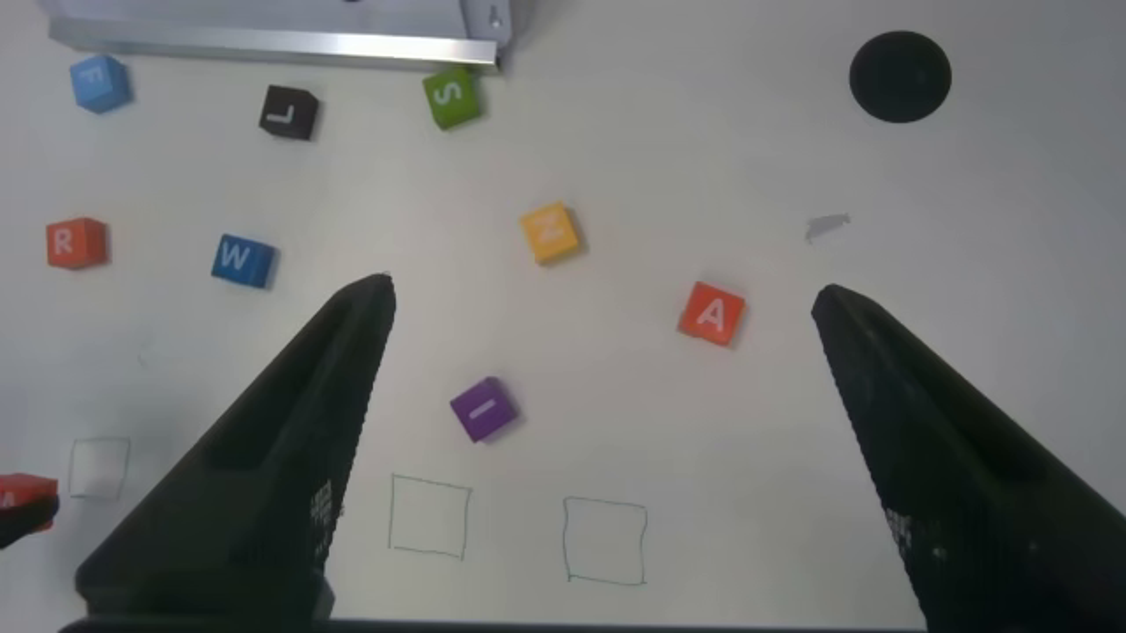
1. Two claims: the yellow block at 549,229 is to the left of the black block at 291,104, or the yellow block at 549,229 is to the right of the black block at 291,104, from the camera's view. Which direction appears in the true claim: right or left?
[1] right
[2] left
[1]
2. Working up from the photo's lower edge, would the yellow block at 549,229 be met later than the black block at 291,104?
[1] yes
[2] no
[2]
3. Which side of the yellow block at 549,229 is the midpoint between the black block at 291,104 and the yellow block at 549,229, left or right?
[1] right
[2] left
[2]
